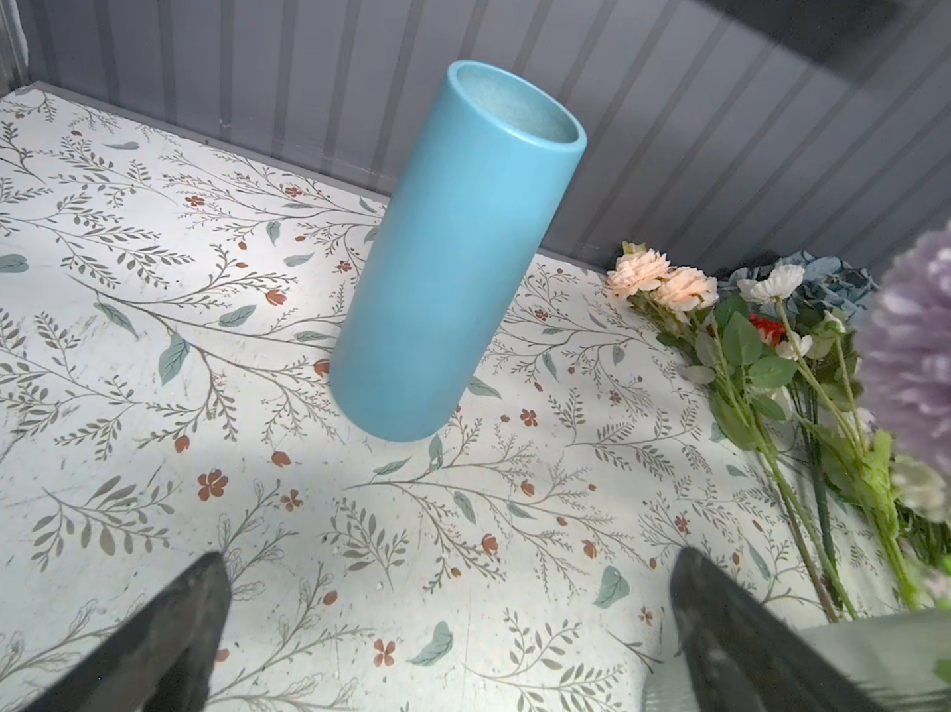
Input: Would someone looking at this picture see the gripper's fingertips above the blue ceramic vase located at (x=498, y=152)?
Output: no
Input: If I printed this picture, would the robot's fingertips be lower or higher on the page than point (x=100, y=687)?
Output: higher
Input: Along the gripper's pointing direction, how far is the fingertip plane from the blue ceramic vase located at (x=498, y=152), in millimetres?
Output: approx. 130 millimetres
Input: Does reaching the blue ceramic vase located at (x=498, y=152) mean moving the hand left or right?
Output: right
